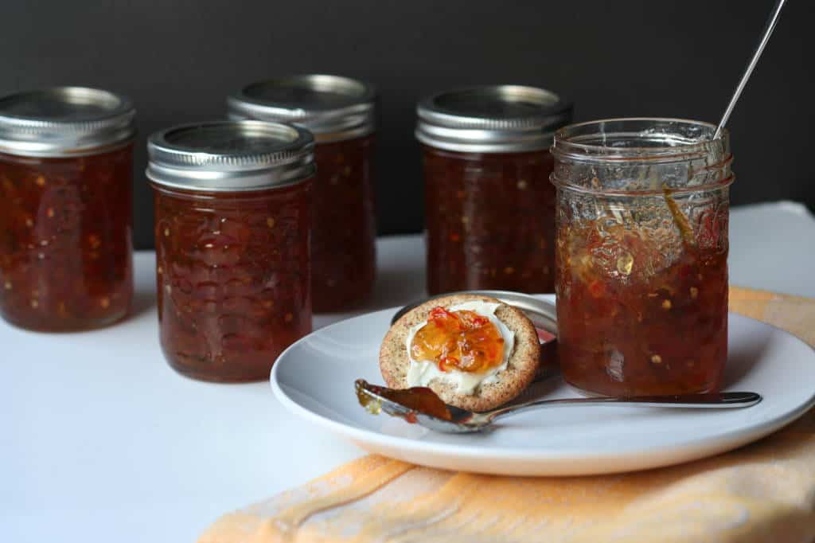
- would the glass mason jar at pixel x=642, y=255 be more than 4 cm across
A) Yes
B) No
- A
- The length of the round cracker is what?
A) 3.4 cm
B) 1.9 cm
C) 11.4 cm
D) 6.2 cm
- D
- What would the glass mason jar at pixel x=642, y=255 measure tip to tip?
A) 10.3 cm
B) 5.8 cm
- A
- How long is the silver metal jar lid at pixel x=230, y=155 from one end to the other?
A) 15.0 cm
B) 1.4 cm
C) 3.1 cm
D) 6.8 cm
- D
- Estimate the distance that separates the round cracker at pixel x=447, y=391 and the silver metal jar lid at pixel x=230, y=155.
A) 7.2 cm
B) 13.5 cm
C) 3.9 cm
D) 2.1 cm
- B
